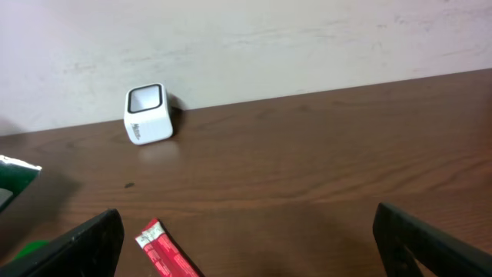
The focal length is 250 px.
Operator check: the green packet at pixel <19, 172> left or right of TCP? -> left
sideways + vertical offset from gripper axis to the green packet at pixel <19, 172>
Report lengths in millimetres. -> left 270 mm / down 90 mm
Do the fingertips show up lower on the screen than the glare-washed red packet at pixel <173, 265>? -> no
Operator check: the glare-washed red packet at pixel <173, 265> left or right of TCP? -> left
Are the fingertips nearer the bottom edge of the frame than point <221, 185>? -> yes
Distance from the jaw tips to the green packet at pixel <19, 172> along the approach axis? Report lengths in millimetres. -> 178 mm
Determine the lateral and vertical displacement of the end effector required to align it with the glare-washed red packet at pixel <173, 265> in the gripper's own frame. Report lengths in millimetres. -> left 73 mm / down 155 mm
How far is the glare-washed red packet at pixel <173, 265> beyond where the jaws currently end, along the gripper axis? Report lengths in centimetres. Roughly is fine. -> 11 cm
